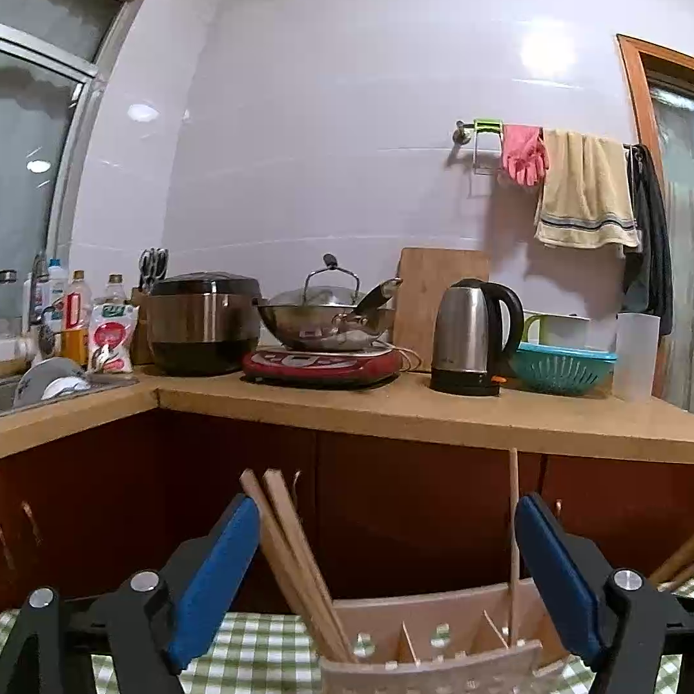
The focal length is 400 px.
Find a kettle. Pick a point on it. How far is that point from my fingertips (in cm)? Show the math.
Where the fingertips would meet: pixel (388, 501), depth ≈ 13.1 cm
Kettle: pixel (472, 352), depth ≈ 77.1 cm
Forward = object depth − fingertip depth = 77.1 − 13.1 = 64.0 cm
Right of the fingertips ≈ 16.5 cm
Down from the fingertips ≈ -12.4 cm
Distance = √(forward² + right² + down²) = √(64.0² + 16.5² + (-12.4)²) = 67.2 cm
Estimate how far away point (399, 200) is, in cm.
109.0
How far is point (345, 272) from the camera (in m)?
0.769
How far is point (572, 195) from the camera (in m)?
0.909
